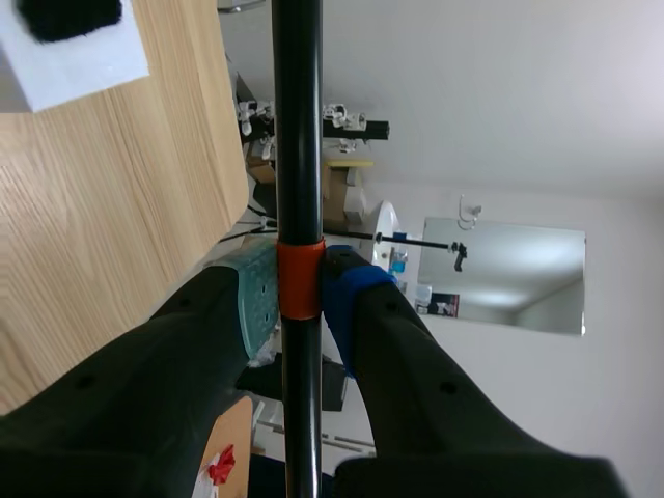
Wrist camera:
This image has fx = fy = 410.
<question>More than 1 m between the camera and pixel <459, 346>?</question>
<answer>yes</answer>
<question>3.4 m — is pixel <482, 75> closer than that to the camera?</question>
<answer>yes</answer>
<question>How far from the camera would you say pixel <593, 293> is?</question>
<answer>2.21 m</answer>
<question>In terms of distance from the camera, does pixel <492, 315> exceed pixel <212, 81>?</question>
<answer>yes</answer>
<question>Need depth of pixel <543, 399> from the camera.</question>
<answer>2.17 m</answer>
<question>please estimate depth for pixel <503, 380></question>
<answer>2.23 m</answer>
